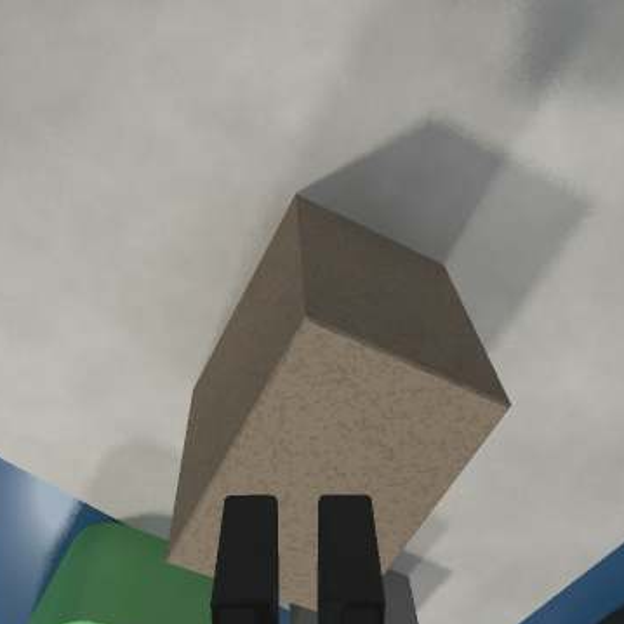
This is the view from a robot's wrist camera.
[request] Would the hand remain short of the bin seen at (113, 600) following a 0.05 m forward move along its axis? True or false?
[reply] True.
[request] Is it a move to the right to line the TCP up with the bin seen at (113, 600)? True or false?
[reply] False.
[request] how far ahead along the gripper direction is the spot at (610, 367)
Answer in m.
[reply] 0.168
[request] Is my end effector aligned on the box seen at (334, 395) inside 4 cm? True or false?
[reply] True.
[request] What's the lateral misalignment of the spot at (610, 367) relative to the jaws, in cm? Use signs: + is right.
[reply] +12.2
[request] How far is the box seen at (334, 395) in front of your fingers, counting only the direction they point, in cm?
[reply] 7.2
